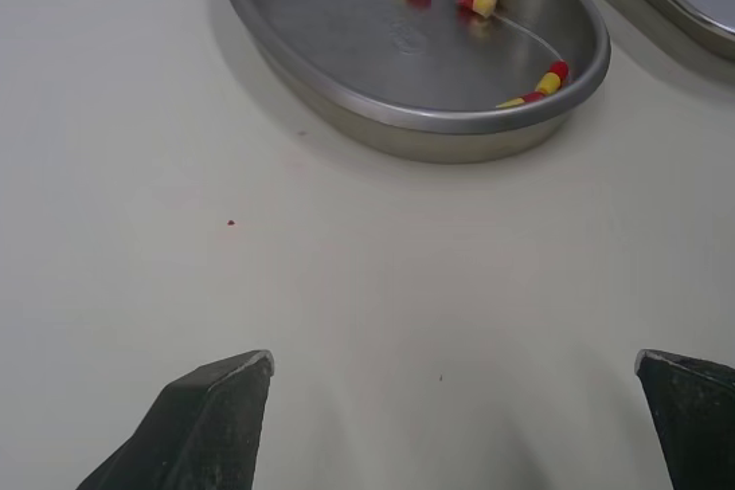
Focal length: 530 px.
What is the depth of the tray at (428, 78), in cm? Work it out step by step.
Actual size ≈ 11.3 cm
Endpoints: (282, 78), (602, 78)
Apparent size = 602 - 282 = 320 px
Depth = focal length · actual size / apparent size = 530 · 11.3 / 320 = 18.7 cm
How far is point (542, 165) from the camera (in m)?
0.186
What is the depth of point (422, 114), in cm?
16.3
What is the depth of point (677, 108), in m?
0.205
